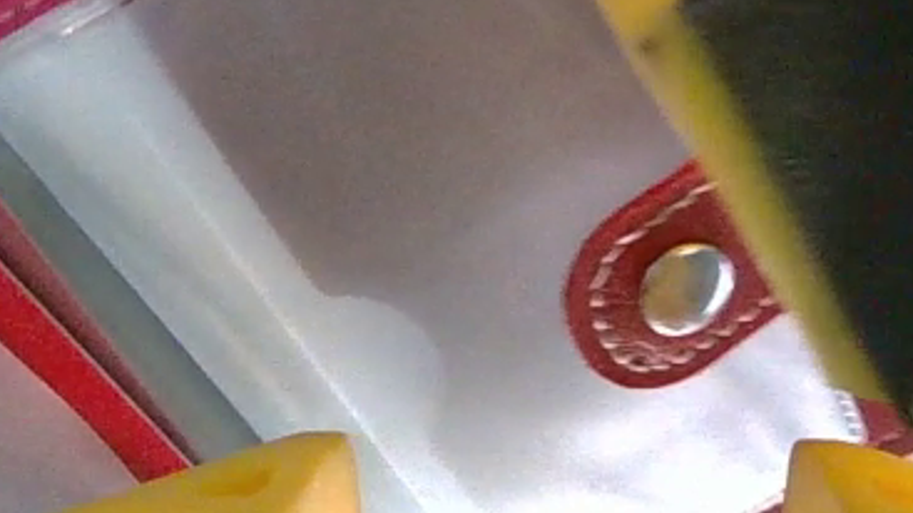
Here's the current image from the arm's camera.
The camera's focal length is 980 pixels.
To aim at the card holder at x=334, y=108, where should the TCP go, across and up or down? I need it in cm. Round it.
Left 3 cm, up 3 cm

